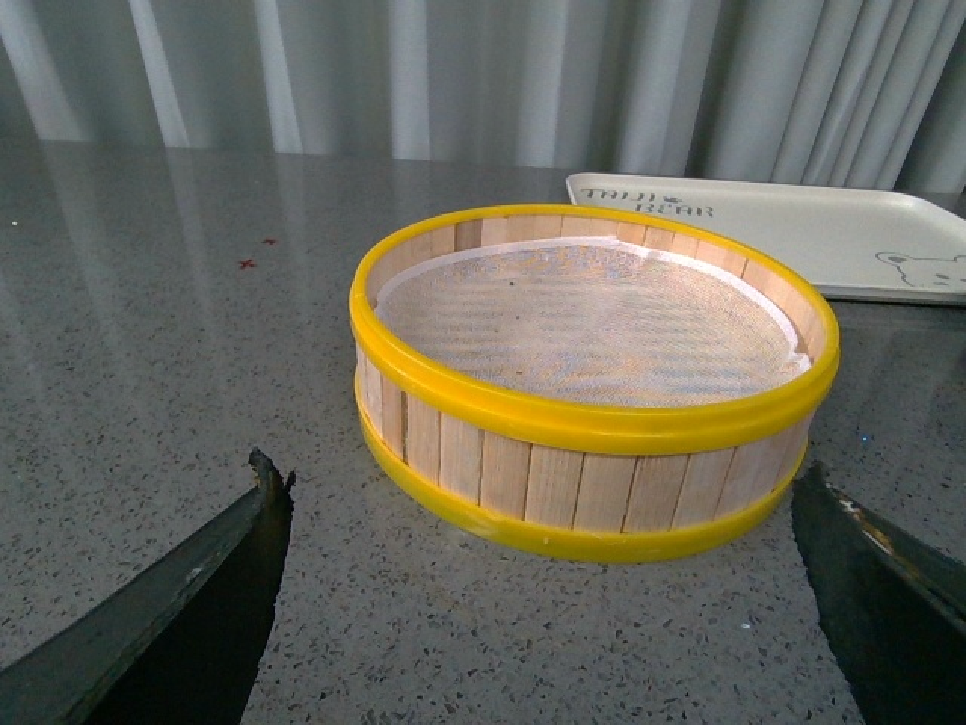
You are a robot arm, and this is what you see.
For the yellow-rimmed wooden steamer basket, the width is 17.4 centimeters.
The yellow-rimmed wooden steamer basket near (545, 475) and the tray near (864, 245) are 49.8 centimeters apart.
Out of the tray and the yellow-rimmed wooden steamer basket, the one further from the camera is the tray.
